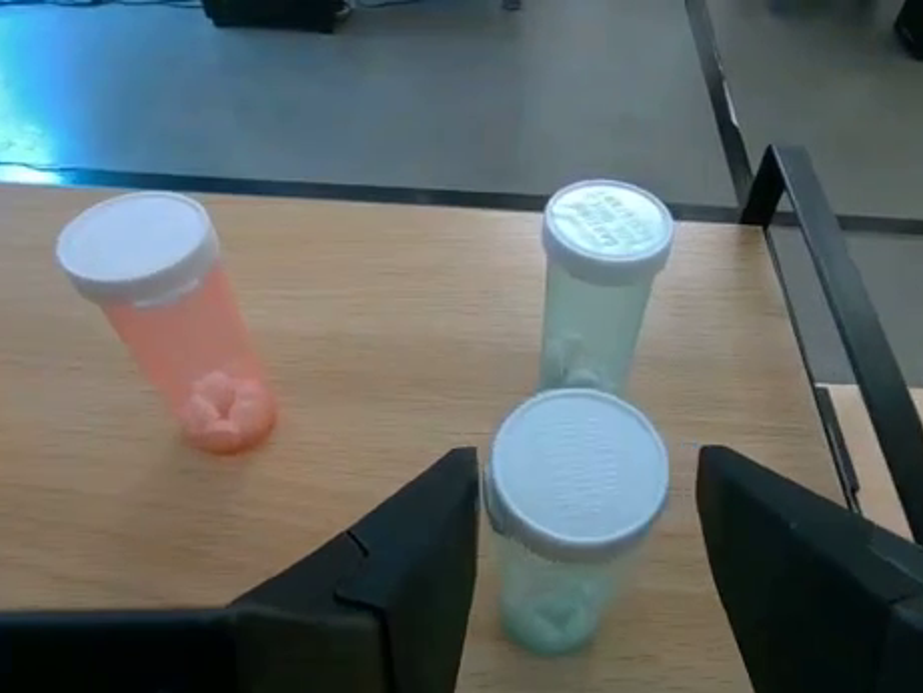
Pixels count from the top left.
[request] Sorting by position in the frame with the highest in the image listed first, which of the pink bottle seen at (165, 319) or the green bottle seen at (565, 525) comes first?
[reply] The pink bottle
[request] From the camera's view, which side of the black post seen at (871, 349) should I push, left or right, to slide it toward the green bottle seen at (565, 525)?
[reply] Right
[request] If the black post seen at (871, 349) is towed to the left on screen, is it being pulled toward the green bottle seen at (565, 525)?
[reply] Yes
